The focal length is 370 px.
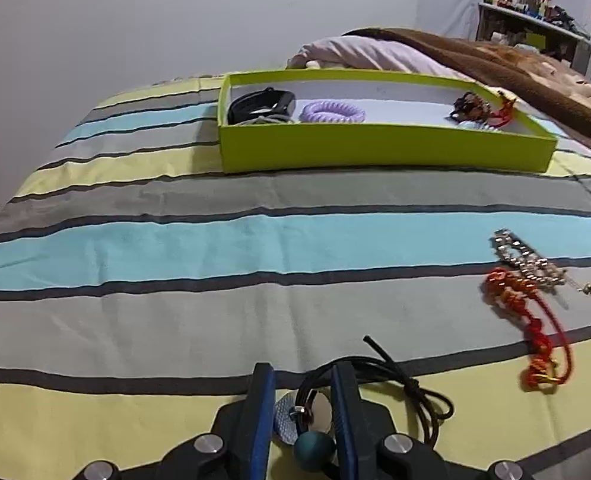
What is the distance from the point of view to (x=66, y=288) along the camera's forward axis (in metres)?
0.160

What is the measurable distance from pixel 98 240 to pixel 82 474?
0.510ft

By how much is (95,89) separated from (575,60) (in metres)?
2.450

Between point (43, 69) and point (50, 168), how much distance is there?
96.0 cm

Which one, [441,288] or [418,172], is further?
[418,172]

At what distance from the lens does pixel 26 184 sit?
248mm

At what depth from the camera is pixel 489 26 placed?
1886mm

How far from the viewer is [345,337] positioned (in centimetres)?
14.3

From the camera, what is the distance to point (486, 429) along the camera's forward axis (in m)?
0.109

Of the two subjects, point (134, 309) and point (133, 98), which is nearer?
point (134, 309)

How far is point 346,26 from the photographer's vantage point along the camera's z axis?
142.2cm

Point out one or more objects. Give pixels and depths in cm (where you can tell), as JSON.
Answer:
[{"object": "black cord necklace", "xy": [368, 393]}, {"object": "striped bedspread", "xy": [164, 251], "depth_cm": 18.1}, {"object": "black band", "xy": [261, 104]}]

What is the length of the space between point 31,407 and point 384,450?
0.137 metres

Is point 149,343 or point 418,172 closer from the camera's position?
point 149,343

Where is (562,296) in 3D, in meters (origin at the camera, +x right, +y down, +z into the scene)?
(0.146, 0.027, 0.159)

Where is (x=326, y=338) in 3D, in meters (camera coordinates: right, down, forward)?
(0.013, 0.040, 0.143)

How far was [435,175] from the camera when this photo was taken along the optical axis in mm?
243

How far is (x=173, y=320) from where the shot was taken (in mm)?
149
